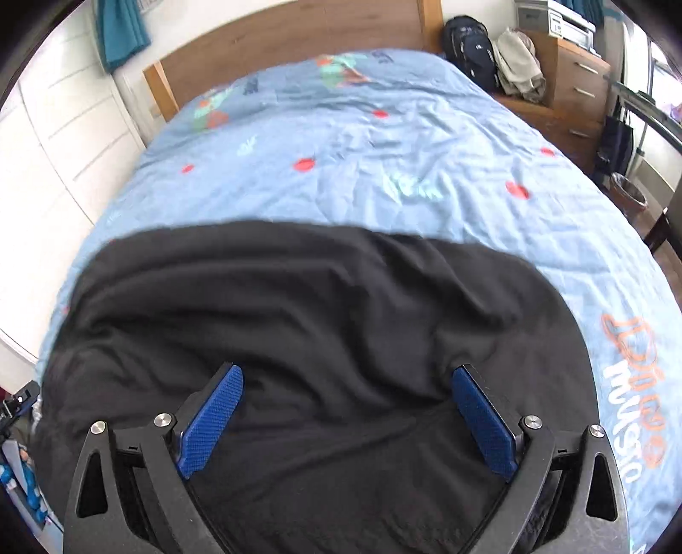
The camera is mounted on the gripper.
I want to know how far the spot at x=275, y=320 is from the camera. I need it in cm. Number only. 11.4
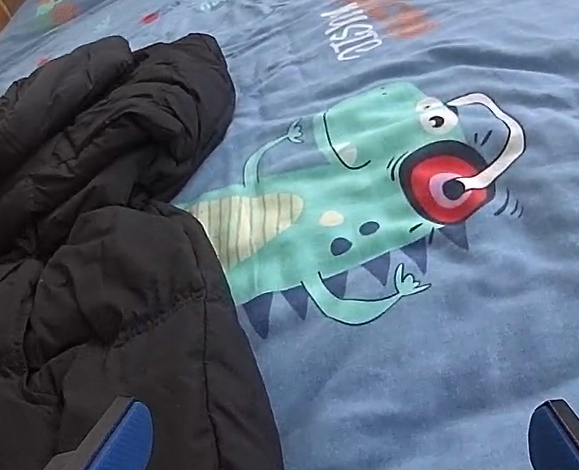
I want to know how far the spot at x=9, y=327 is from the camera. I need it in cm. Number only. 28.8
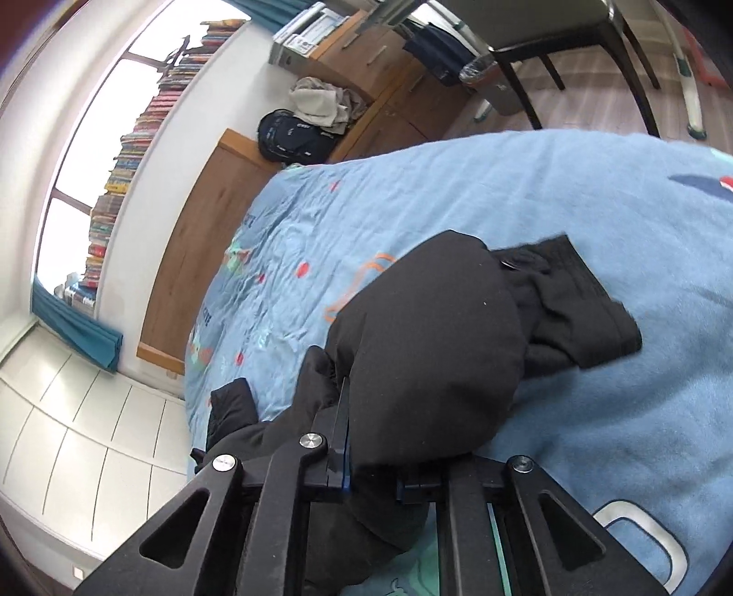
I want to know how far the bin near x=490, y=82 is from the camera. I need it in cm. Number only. 77.3
